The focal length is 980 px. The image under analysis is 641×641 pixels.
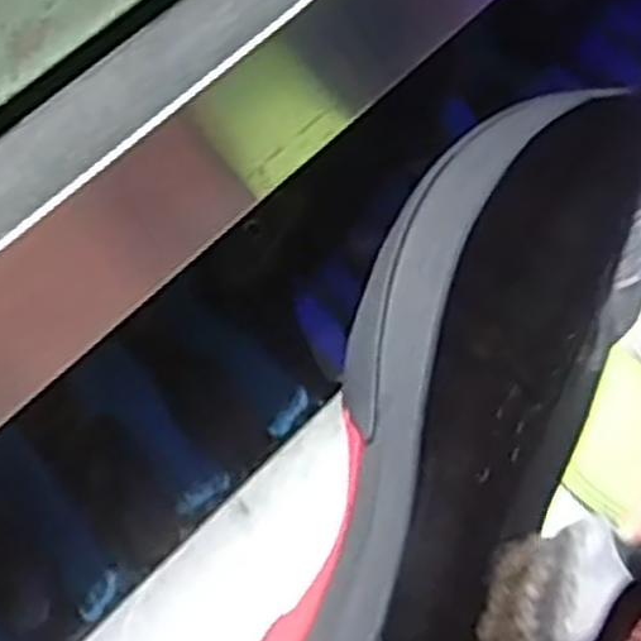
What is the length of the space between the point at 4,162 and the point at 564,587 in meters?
0.250

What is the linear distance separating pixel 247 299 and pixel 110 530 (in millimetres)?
262

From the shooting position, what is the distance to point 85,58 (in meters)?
0.401

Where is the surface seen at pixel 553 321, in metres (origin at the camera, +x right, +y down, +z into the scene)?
(0.087, 0.000, 0.359)

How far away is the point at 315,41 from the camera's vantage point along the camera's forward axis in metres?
0.823

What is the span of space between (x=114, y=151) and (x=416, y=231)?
14.5 cm

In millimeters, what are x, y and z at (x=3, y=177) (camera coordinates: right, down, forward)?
(-116, -54, 374)

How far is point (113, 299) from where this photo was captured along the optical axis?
34.66 inches

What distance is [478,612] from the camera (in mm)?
306

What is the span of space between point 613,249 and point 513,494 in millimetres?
112

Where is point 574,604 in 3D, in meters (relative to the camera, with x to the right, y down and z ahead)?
(0.076, 0.084, 0.294)

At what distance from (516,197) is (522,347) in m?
0.059

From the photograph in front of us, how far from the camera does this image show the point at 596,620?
0.290 meters

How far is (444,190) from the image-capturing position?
0.972ft

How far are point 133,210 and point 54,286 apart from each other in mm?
97

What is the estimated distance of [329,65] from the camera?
826mm

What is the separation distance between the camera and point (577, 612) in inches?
11.54

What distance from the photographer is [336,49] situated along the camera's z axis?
82.1 cm
